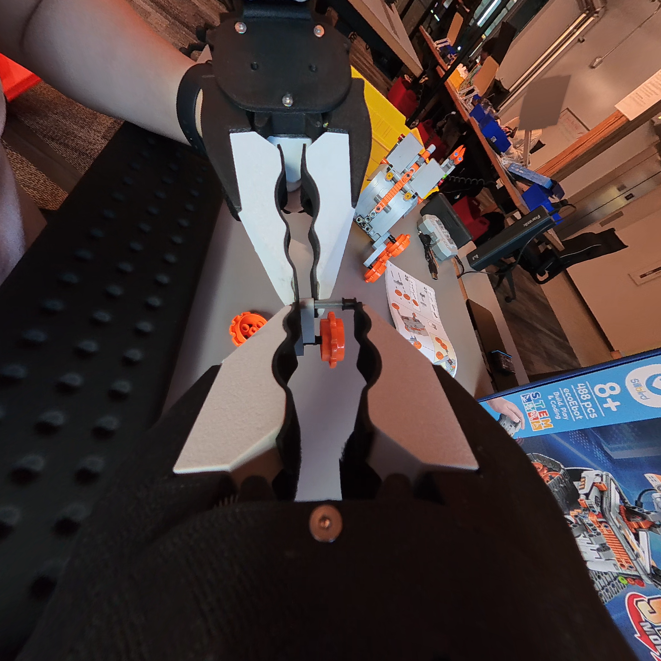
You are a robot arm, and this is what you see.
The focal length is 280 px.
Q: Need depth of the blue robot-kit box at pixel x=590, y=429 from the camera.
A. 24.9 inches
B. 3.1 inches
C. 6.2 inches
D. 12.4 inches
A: D
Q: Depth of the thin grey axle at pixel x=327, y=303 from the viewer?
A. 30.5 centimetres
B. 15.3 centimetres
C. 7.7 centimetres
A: B
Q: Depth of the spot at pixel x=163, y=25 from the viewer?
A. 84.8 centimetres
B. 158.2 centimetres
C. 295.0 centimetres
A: B
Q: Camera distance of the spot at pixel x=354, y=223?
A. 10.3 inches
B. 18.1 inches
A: B
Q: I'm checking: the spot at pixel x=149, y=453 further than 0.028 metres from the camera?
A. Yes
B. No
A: A
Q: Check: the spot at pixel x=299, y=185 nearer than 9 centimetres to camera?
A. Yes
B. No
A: B
